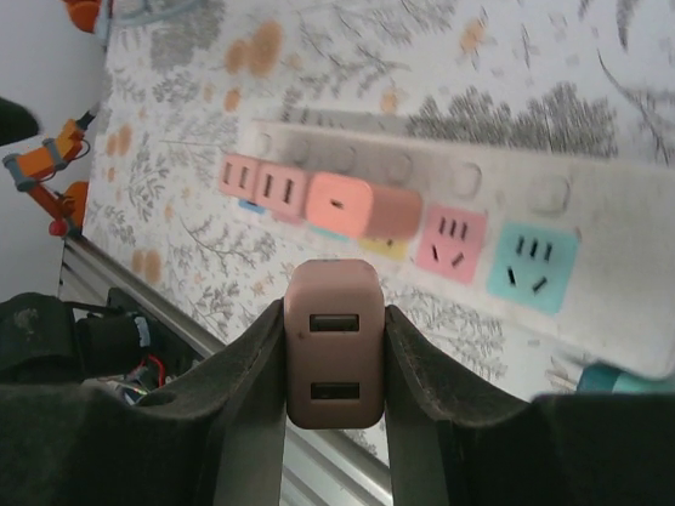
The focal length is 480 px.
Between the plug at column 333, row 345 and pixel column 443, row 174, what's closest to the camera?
plug at column 333, row 345
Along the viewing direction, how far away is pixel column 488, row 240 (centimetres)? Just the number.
22.2
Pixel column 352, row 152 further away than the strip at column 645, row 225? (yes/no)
yes
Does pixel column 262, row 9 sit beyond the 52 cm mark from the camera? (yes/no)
no
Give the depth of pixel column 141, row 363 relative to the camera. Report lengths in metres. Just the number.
0.502
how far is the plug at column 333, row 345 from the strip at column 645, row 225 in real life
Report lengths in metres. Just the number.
0.135
